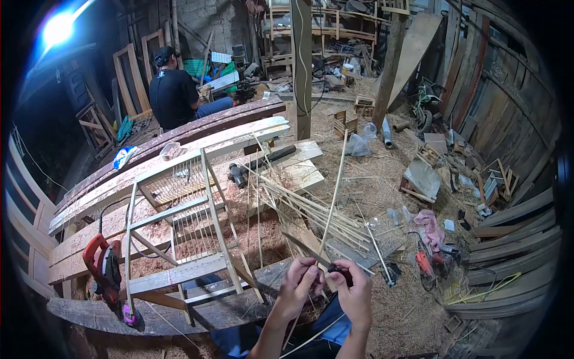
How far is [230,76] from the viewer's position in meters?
2.185

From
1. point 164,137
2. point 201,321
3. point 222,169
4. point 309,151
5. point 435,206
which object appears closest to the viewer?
point 201,321

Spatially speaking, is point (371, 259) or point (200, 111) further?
point (200, 111)

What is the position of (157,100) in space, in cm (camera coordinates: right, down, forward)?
(-104.9, -65.5, 109.6)

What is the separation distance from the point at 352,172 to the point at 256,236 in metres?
0.899

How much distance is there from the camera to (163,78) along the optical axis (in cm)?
100.7

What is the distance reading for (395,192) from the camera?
1245 mm

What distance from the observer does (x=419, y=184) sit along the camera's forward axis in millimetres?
1083

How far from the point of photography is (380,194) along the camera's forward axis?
124.0cm

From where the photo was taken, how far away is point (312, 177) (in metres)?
0.644

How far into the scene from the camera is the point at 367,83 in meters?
2.312

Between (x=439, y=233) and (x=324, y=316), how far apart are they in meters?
1.138

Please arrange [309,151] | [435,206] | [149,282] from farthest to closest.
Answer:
1. [435,206]
2. [309,151]
3. [149,282]

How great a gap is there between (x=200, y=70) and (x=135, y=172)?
2.881 m

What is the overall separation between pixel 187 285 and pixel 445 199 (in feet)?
6.267

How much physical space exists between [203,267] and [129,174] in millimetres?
817

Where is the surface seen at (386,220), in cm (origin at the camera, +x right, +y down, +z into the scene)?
(31.3, 12.2, 51.4)

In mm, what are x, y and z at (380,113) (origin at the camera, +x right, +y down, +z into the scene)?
(873, -649, 1492)

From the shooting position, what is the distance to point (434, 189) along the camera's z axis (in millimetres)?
1043

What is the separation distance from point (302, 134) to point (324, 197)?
0.485 metres

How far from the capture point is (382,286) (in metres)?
0.817

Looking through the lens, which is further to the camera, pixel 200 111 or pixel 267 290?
pixel 200 111

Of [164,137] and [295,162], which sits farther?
[164,137]
